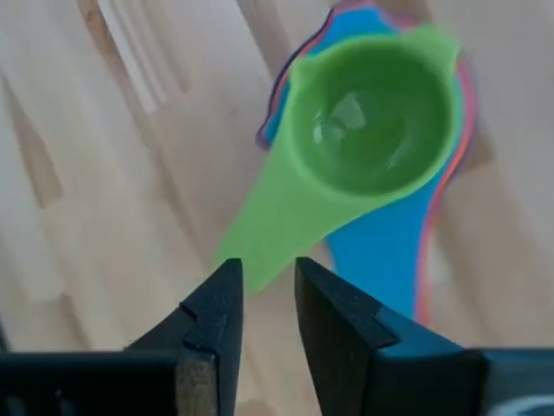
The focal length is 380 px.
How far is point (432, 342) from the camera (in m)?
0.061
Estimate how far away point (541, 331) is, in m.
0.196
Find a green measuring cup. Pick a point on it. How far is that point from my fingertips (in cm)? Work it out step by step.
Where the fingertips would meet: at (273, 272), depth ~ 10.9 cm
Green measuring cup: at (361, 149), depth ~ 16.6 cm
Forward = object depth - fingertip depth = 16.6 - 10.9 = 5.7 cm
Right of the fingertips ~ 4.5 cm
Down from the fingertips ~ -4.4 cm
Distance = sqrt(forward**2 + right**2 + down**2) = sqrt(5.7**2 + 4.5**2 + (-4.4)**2) = 8.5 cm
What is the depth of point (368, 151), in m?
0.164
